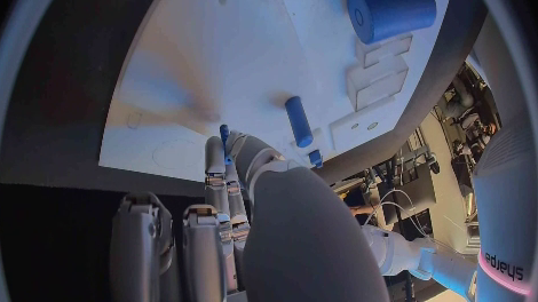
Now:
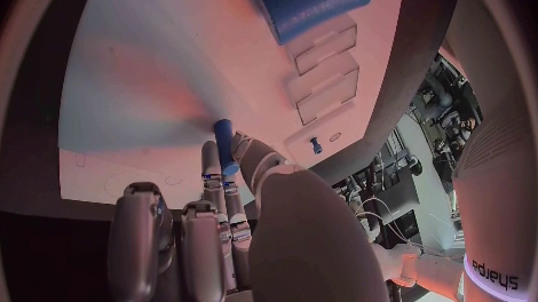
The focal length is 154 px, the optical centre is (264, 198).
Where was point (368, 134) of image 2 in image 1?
[397, 127]
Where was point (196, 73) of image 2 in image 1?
[284, 48]
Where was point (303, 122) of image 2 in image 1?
[357, 109]
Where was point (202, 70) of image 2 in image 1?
[289, 46]
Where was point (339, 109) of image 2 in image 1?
[381, 100]
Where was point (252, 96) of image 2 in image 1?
[320, 79]
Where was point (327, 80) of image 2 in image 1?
[383, 76]
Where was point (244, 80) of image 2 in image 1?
[318, 63]
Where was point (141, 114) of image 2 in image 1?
[221, 76]
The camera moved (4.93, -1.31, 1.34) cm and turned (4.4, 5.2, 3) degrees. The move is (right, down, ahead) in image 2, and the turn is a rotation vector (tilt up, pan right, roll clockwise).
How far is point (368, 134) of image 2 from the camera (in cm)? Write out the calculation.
Same point in image 1: (397, 127)
Lens distortion: too large to triangulate
Depth ≈ 31.2 cm
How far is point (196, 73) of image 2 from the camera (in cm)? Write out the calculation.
Same point in image 1: (284, 48)
Lens distortion: too large to triangulate
Depth ≈ 8.8 cm
